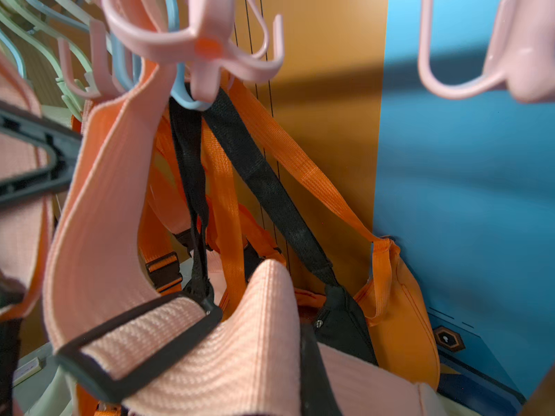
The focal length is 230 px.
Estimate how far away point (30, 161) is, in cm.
9.8
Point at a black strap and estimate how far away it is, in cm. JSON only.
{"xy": [223, 119], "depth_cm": 16.9}
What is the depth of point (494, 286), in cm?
30.5
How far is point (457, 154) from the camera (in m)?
0.277
